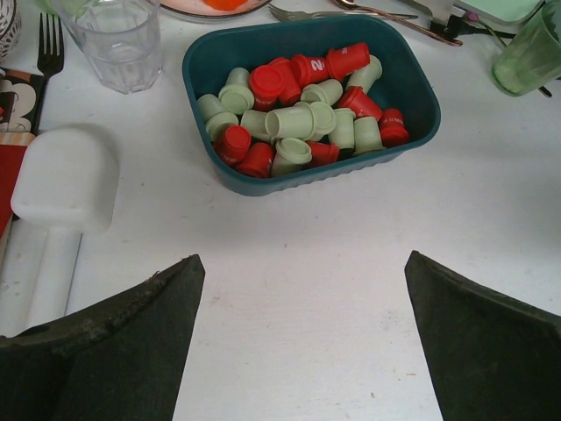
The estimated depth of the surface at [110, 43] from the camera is 11.3 inches.
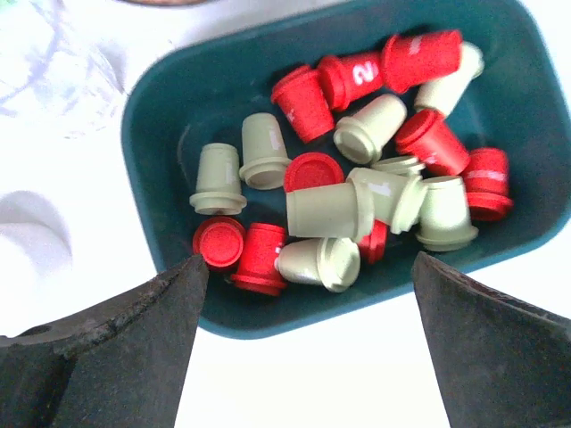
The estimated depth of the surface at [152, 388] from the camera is 3.6 inches.
